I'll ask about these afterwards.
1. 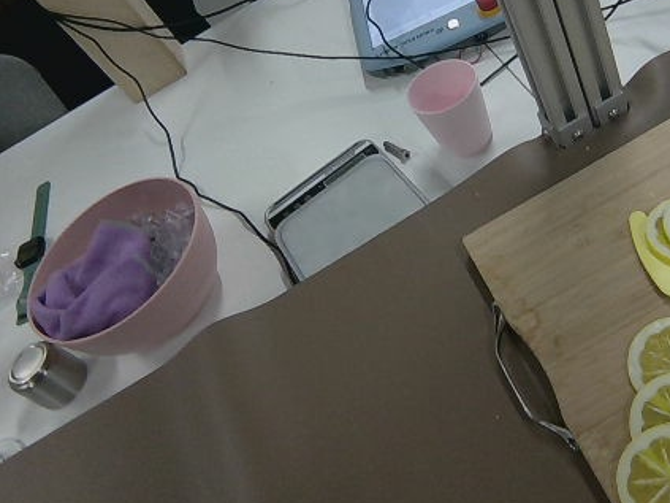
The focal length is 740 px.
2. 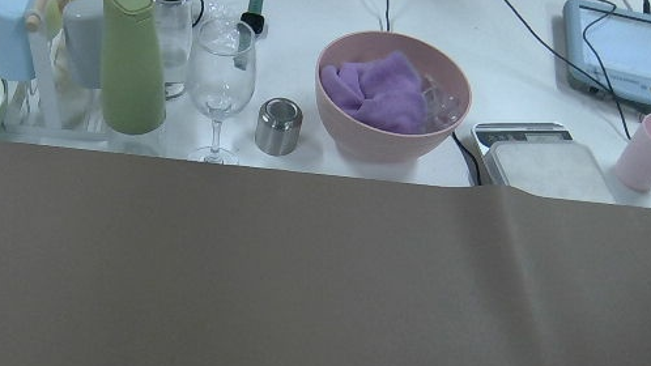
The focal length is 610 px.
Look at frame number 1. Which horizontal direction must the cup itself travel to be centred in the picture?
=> Left.
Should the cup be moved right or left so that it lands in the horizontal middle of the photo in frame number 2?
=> Right.
